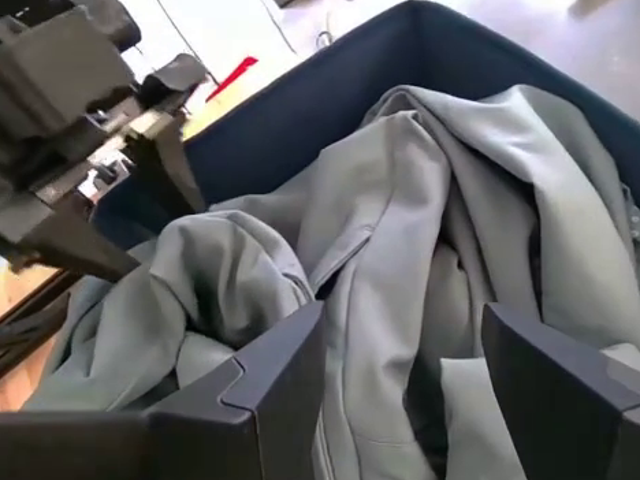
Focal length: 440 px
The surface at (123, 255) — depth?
It's 24.8 centimetres away.

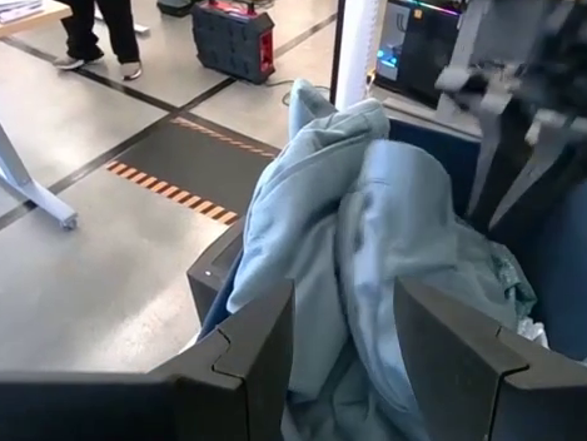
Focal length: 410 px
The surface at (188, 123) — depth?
It's 222.4 centimetres away.

